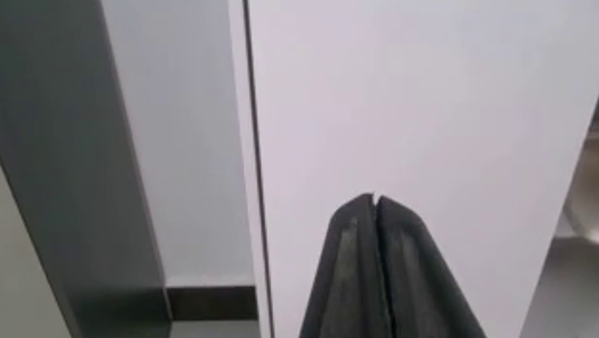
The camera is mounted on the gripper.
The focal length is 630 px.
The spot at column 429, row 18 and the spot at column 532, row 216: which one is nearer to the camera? The spot at column 429, row 18.
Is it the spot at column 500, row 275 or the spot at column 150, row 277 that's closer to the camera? The spot at column 500, row 275.
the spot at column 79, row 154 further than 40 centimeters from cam Yes.
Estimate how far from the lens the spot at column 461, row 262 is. 54.1 centimeters.
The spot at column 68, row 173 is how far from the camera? 60.7 centimeters.
